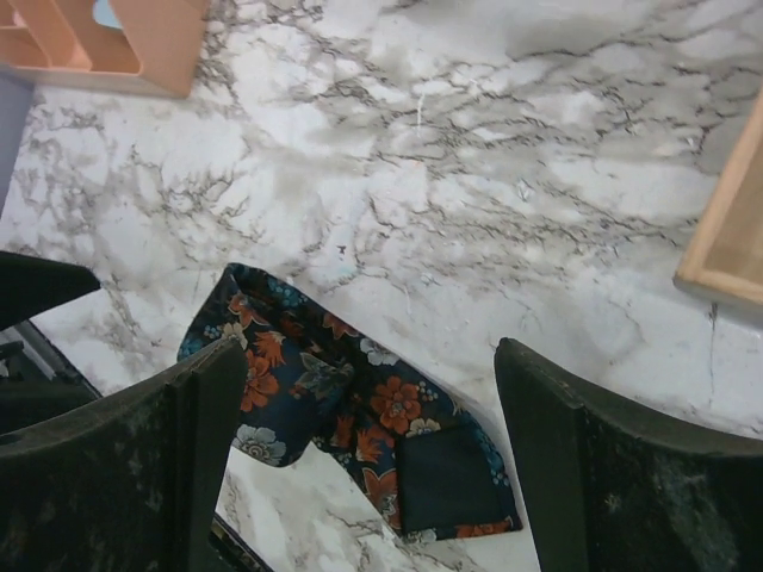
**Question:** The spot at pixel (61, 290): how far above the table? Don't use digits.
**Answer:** Twelve centimetres.

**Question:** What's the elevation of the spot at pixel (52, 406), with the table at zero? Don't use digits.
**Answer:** Sixteen centimetres.

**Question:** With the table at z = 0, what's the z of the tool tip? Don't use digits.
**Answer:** Eleven centimetres.

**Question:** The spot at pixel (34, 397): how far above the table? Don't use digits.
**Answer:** Sixteen centimetres.

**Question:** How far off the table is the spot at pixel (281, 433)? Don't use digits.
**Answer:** Six centimetres.

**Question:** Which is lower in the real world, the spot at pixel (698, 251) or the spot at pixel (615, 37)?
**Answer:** The spot at pixel (615, 37).

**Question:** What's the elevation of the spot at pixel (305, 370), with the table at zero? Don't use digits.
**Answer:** Six centimetres.

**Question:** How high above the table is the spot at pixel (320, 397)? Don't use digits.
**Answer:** Five centimetres.

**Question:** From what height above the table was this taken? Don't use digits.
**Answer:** Twenty-three centimetres.

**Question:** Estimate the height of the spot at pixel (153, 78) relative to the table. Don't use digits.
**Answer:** Three centimetres.

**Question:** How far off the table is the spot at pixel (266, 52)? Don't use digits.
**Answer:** Zero centimetres.

